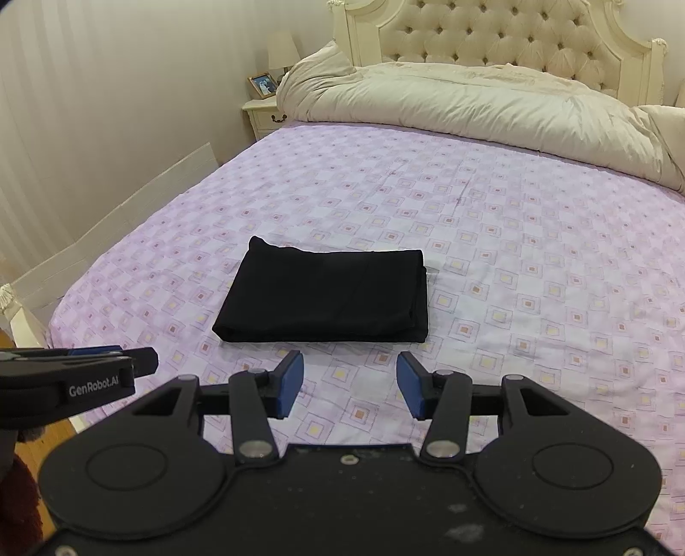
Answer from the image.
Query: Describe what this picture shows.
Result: A black gripper faces a neatly folded black cloth lying on a bed with a pale purple patterned sheet, with a cream duvet bunched up near the headboard.
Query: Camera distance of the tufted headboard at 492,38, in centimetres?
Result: Around 105.8 centimeters.
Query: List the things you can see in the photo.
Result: There is a bed with a patterned sheet, a folded black cloth, a cream duvet, a tufted headboard, a nightstand with a lamp and a framed picture, and black gripper parts.
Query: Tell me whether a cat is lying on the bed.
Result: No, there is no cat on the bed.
